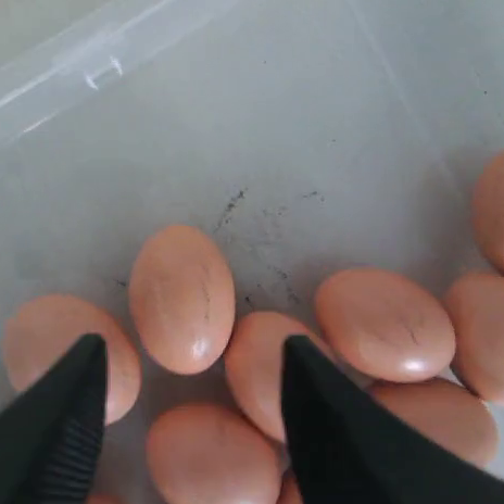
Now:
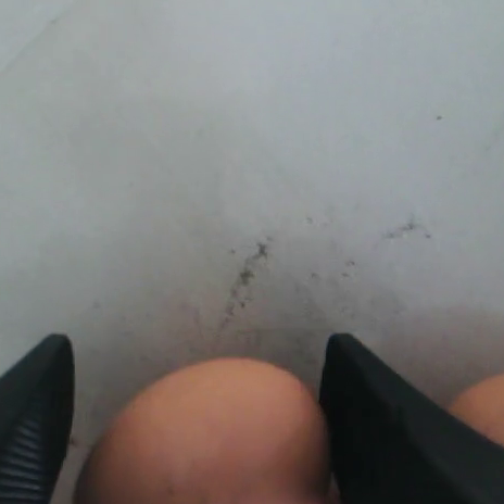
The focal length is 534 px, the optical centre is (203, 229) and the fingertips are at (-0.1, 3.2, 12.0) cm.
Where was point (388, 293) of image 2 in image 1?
[300, 227]
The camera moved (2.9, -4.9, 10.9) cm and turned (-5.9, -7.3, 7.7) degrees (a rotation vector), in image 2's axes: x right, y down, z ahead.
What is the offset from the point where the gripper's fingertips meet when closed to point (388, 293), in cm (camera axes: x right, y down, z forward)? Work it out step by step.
In image 1: (300, 227)
Lens distortion: small
Corrected for the turn = (300, 227) rotated by (5.9, 7.3, -7.7) degrees = (368, 153)
Parallax in y = 153 - 293 = -140 px
Pixels from centre = 153 - 229 = -76 px
Depth = (focal length × move down - pixels from centre × move ahead) / parallax = (534 × (-4.9) - (-76) × 10.9) / (-140) = (-2616.6 - (-828.4)) / (-140) = -1788.2 / (-140) = 12.8 cm
Right of the camera = (x - centre x) × depth / focal length = (388 - 203) × 12.8 / 534 = 4.4 cm
Down from the camera = (y - centre y) × depth / focal length = (293 - 229) × 12.8 / 534 = 1.5 cm
Offset = (right, down, depth) - fingertips = (4.4, 1.5, 12.8) - (-0.1, 3.2, 12.0) = (4.5, -1.7, 0.8) cm
Between the fingers? maybe
